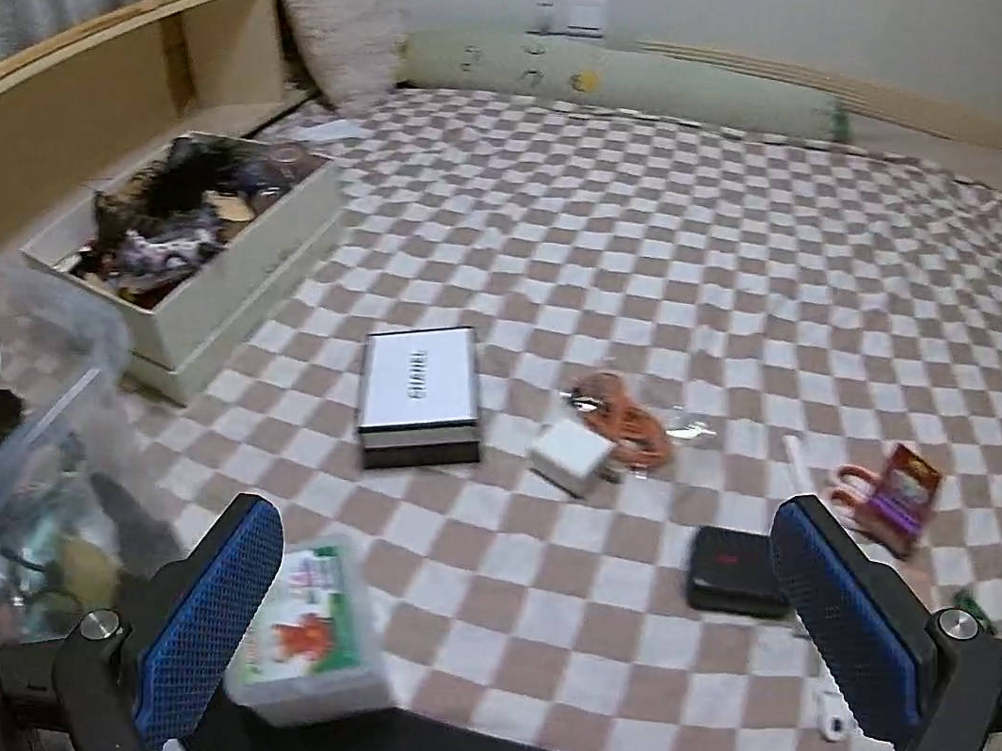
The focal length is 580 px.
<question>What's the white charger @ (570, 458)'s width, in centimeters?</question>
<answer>5.4 centimeters</answer>
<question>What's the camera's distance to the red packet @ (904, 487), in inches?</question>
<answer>14.2 inches</answer>
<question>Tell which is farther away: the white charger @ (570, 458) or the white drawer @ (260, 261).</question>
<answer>the white drawer</answer>
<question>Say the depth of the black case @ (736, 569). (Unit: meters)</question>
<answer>0.331 meters</answer>
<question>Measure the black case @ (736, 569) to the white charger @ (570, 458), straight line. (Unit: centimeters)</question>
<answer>13.8 centimeters</answer>
